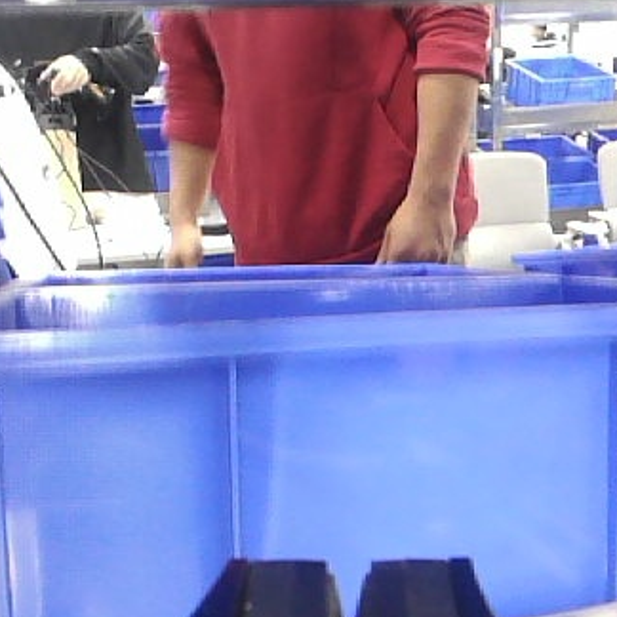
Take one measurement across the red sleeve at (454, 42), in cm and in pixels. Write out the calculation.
Real span ≈ 9.3 cm
Endpoints: (416, 42), (488, 42)
Span in pixels = 488 − 416 = 72 px
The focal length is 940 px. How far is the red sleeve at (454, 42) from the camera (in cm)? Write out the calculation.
Distance from the camera = focal length × real span / span in pixels = 940 × 9.3 / 72 = 121.4 cm
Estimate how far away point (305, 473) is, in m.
0.455
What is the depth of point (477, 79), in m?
1.211
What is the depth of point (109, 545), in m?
0.437
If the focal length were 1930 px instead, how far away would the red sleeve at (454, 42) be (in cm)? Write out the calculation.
Distance from the camera = focal length × real span / span in pixels = 1930 × 9.3 / 72 = 249.3 cm
